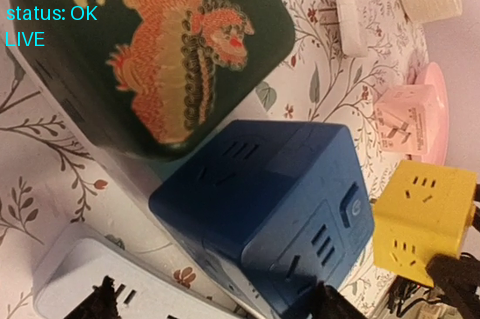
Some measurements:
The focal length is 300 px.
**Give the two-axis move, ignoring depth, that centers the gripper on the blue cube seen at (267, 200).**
0.014 m right; 0.041 m up

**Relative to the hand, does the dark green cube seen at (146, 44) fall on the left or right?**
left

